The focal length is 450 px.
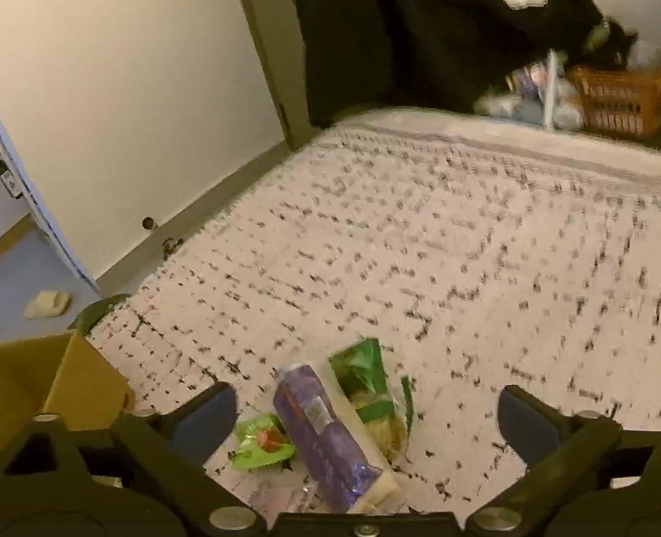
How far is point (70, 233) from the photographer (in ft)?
4.204

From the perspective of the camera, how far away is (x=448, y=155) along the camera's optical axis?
0.533 metres

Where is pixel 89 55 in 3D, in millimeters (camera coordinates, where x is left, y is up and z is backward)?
(755, 653, -1138)

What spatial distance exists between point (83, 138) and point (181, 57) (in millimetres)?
432

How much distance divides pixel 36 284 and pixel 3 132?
800 millimetres

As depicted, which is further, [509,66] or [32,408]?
[509,66]

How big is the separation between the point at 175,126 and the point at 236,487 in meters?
1.392

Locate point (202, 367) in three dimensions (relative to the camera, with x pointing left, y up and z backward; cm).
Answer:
(12.1, -9.1, -40.5)

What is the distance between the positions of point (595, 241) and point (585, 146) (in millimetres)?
174

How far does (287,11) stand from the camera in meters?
1.350

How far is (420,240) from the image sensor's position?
441 millimetres

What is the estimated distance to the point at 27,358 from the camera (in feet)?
1.226

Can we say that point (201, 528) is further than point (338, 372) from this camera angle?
No

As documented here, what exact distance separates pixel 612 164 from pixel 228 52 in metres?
1.428

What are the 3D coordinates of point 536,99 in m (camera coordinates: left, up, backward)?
(-0.314, 0.266, -0.616)

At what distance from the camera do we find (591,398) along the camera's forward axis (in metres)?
0.253

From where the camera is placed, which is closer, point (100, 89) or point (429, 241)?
point (429, 241)

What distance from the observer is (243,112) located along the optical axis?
161.6 centimetres

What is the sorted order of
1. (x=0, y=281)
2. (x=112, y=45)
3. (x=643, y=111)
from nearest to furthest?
1. (x=643, y=111)
2. (x=112, y=45)
3. (x=0, y=281)

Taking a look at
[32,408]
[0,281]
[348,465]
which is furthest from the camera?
[0,281]

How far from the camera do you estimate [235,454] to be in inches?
11.93

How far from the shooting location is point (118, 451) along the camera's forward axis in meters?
0.076

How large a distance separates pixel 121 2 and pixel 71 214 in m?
0.692
